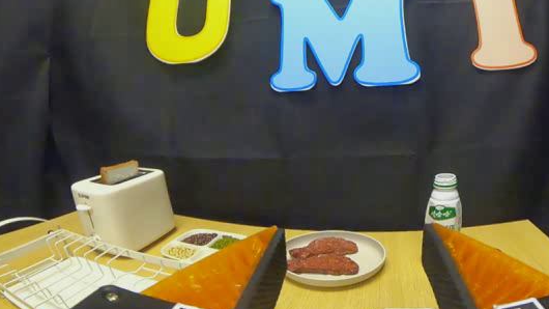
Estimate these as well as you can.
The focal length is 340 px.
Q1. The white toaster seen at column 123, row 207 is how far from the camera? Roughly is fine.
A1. About 24in

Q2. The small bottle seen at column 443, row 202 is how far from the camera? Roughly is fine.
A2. About 18in

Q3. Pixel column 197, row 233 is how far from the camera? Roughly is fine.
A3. About 28in

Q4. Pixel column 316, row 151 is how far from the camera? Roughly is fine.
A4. About 29in

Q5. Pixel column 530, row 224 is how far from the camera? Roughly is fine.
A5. About 21in

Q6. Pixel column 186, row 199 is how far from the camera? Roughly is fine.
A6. About 34in

